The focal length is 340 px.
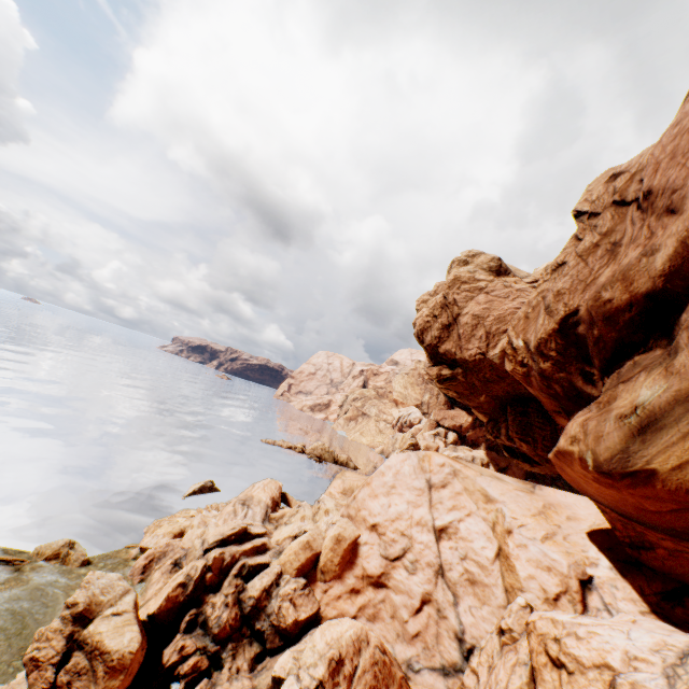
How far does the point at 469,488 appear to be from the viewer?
1390 cm

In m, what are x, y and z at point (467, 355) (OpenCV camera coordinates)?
(15.04, 1.38, 42.03)

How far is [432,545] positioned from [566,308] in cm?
1005

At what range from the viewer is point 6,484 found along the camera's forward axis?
22.0 m

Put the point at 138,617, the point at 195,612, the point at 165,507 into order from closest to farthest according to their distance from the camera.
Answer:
the point at 138,617 → the point at 195,612 → the point at 165,507

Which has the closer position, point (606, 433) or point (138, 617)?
point (606, 433)

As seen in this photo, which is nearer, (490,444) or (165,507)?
(165,507)

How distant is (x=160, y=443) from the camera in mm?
40000

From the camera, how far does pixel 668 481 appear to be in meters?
7.38

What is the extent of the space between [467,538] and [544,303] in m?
9.43

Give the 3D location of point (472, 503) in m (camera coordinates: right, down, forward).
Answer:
(5.02, 6.24, 13.55)

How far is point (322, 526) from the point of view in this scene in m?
16.0

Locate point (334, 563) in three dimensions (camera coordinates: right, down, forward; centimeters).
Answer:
(-42, 903, 1420)

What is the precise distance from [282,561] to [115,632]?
19.5 ft

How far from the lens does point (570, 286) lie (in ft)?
38.1

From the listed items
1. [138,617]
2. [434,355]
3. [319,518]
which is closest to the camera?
[138,617]

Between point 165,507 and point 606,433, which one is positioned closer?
point 606,433

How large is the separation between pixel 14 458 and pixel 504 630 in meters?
33.2

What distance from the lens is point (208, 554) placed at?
46.4ft

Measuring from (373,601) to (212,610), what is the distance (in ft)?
20.2

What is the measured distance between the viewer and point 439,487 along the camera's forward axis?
47.4 ft

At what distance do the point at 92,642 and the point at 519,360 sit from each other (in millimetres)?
17555

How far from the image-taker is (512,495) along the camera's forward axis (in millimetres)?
13000
